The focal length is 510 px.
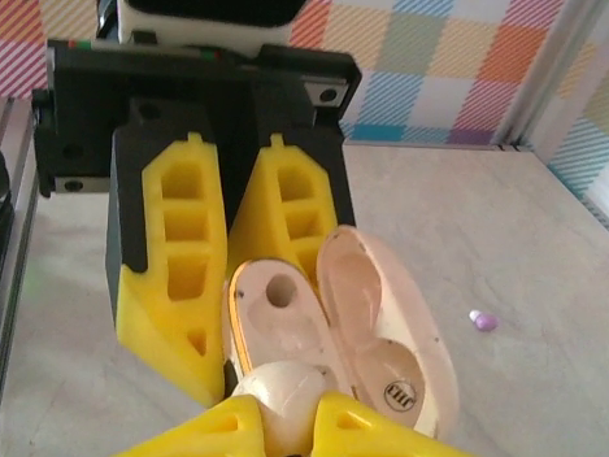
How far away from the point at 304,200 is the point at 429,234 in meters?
0.492

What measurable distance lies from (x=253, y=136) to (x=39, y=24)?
57.4 centimetres

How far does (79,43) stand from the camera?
130mm

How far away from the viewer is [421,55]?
2.456 feet

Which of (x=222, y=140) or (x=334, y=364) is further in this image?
(x=222, y=140)

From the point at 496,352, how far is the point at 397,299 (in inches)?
16.91

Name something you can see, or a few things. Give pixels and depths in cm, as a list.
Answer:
- case [277,305]: 12.3 cm
- earbud [285,401]: 8.5 cm

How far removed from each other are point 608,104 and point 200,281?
30.81 inches

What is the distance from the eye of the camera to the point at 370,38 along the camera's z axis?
709 mm

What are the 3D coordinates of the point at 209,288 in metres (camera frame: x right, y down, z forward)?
(-0.022, 0.014, 0.120)

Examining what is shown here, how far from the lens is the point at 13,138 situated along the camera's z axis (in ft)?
1.887

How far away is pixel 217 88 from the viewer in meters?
0.142

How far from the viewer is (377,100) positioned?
2.573 ft

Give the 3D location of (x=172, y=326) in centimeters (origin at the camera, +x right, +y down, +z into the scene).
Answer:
(-3.0, 2.2, 11.3)

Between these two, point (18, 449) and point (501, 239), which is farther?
point (501, 239)

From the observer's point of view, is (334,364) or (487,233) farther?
(487,233)

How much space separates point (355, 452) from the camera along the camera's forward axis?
7.0 centimetres

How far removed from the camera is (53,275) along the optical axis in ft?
1.458
